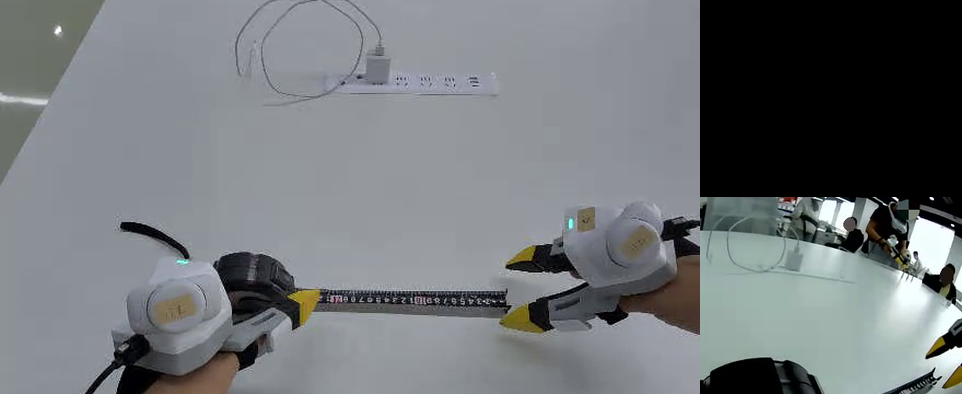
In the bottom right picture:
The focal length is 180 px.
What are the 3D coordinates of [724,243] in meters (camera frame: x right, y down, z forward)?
(-0.405, -0.225, 0.601)

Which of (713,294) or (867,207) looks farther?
(867,207)

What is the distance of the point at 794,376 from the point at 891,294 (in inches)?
26.16

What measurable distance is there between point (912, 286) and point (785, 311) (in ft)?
3.54

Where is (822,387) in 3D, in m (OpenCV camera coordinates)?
(-0.006, 0.104, 0.187)

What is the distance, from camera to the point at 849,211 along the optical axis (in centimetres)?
605.7

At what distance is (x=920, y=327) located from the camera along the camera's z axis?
0.51 metres

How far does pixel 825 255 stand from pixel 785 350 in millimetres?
753

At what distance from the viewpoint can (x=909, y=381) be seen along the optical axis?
254mm

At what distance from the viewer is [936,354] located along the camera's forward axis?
0.814 ft

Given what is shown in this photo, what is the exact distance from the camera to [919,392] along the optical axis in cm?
23.3

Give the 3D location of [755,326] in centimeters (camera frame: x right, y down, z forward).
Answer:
(-10.7, 4.3, 23.8)

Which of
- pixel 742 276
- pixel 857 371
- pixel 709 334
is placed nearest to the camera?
pixel 709 334

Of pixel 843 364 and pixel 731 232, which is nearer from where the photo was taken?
pixel 843 364

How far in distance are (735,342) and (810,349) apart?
10.2 cm

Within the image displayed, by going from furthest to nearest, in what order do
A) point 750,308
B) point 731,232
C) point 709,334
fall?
1. point 731,232
2. point 750,308
3. point 709,334

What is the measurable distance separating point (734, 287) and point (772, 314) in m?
0.11

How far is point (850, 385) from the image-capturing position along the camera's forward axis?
204 millimetres

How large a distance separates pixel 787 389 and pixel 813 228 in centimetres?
280.5

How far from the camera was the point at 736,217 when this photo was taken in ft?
3.19

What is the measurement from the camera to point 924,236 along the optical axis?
494.7cm

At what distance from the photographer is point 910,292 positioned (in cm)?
93.6
